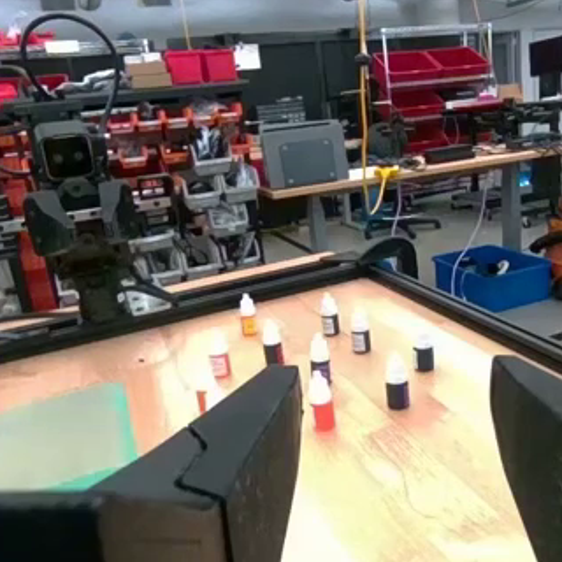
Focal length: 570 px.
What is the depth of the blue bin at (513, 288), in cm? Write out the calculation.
Physical size ≈ 57.9 cm
Opposite edges: (436, 279), (550, 279)
Size in pixels = 550 − 436 = 114 px
Depth = focal length × physical size ÷ size in pixels = 570 × 57.9 ÷ 114 = 289.5 cm
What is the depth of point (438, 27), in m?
5.087
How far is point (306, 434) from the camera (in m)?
0.455
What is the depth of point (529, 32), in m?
5.313
